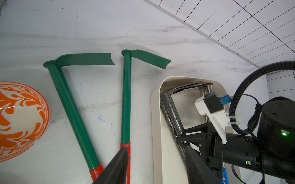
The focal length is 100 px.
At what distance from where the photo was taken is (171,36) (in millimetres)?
399

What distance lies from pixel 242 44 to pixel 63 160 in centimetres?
80.2

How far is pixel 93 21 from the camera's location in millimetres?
291

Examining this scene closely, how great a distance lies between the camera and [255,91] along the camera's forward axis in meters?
0.568

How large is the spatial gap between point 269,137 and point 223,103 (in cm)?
7.6

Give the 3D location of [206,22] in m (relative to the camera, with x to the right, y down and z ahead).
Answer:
(0.235, -0.288, 0.451)

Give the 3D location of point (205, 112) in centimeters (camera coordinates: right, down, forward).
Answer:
(10.6, 3.7, 20.7)

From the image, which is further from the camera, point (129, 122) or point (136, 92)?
point (136, 92)

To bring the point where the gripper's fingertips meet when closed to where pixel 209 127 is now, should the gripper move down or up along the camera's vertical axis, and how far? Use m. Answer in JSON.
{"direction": "down", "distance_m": 0.023}

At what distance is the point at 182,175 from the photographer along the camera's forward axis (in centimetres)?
31.0

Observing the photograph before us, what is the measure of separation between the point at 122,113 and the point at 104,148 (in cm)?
8.8

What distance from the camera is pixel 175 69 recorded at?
0.375 meters

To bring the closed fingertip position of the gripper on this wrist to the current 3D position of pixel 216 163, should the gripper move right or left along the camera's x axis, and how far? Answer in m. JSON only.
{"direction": "right", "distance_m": 0.121}

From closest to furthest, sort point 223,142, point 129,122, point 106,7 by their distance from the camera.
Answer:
point 223,142
point 129,122
point 106,7

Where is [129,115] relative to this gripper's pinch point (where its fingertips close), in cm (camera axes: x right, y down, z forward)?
(-5.9, 0.4, 16.9)

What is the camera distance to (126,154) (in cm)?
8.8

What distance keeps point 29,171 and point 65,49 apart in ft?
0.805

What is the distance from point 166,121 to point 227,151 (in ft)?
0.527

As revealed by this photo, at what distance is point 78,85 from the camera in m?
0.249

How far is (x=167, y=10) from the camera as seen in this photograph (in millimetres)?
424

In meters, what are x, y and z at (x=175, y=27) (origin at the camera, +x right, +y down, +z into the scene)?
(0.093, -0.246, 0.415)

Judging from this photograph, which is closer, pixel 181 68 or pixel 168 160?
pixel 168 160

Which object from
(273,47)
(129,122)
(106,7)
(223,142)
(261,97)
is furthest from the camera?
(261,97)

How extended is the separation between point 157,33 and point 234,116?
33.1 cm

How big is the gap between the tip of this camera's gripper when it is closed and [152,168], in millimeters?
236

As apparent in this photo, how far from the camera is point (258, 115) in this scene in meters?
0.183

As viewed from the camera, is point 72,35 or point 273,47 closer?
point 72,35
